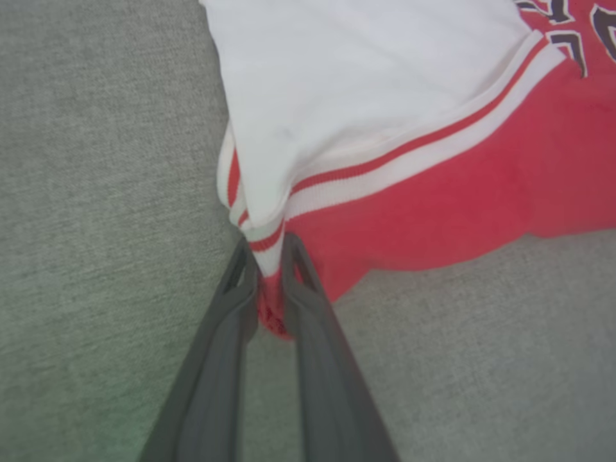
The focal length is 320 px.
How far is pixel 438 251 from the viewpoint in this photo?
0.125 meters

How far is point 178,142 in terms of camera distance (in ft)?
0.369

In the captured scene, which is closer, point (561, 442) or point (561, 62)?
point (561, 442)

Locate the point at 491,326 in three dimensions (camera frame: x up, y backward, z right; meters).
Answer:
(-0.038, -0.128, 0.072)

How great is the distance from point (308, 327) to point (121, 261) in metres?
0.071

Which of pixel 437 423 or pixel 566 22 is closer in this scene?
pixel 437 423

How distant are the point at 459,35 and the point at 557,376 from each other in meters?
0.155

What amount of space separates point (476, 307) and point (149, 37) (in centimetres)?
17.0

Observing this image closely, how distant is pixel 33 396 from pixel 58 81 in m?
0.110

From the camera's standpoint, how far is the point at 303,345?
0.227ft

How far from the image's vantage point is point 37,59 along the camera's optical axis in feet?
0.356

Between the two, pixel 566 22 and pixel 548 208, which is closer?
pixel 548 208

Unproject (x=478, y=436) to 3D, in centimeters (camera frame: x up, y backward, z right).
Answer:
(-7.8, -12.2, 6.5)

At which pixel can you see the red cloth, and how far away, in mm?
[453, 179], 129 mm

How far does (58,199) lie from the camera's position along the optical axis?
0.100 meters

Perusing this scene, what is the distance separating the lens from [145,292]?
101 millimetres

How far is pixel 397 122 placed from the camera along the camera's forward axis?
0.404ft

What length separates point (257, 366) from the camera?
0.346 feet
